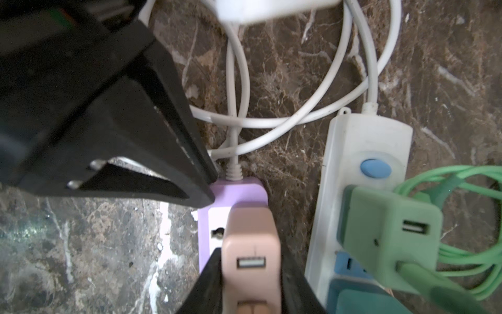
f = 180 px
Toward the plug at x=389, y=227, the white power strip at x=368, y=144 must move in the image in this vertical direction: down.
The sideways direction that takes the gripper toward the white power strip is right.
In distance from the camera, the plug compared with the white power strip is closer.
With the port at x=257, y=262 as the reference, the white power strip lies to the right in the picture.
If the port were picked up and set down at the plug, it would have traveled across the image to the right.
